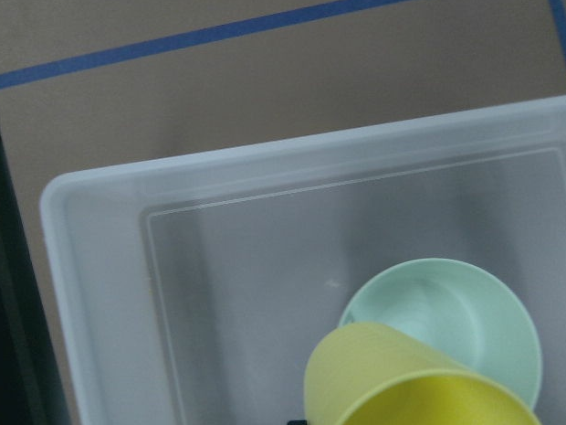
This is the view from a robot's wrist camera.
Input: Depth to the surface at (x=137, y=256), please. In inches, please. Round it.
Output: 11 inches
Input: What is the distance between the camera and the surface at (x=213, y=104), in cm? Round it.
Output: 29 centimeters
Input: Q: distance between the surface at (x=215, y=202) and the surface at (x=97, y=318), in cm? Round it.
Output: 11 centimeters
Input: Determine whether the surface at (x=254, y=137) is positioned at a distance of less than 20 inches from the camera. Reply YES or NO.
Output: YES
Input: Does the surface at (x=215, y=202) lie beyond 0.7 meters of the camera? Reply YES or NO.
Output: NO
